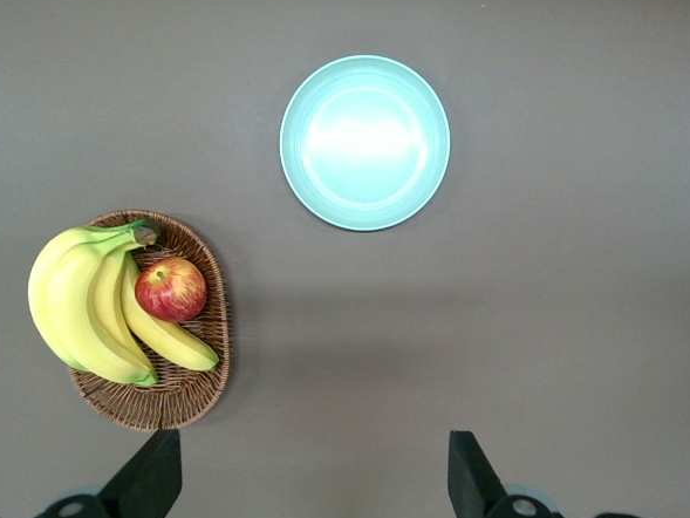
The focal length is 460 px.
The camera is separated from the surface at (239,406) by 59.5 cm.
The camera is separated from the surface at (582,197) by 56.0 cm.
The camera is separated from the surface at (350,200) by 55.1 cm.
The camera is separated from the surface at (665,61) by 53.9 cm.
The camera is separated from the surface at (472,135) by 55.1 cm.
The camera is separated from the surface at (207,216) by 56.4 cm.
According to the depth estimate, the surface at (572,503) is 61.1 cm from the camera.
